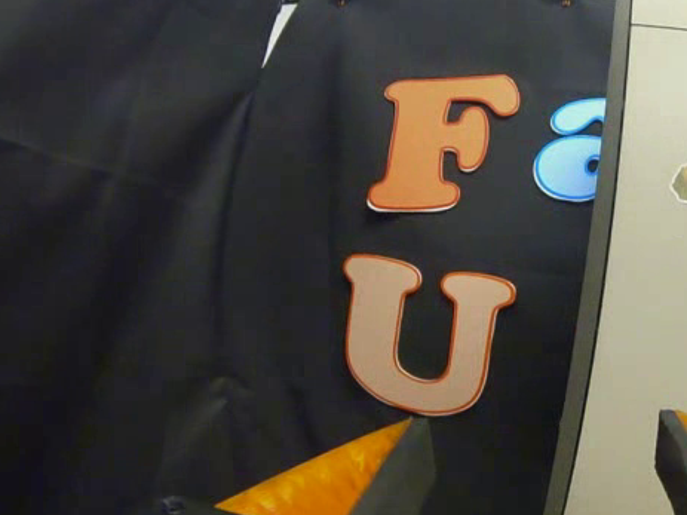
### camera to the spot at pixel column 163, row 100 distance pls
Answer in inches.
About 28.5 in from the camera.

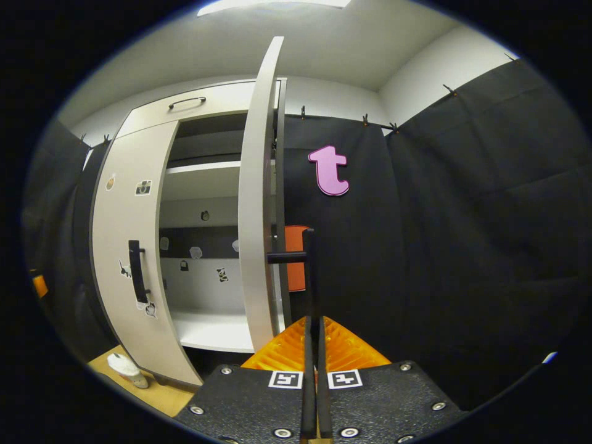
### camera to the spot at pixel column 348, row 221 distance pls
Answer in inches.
About 32.2 in from the camera.

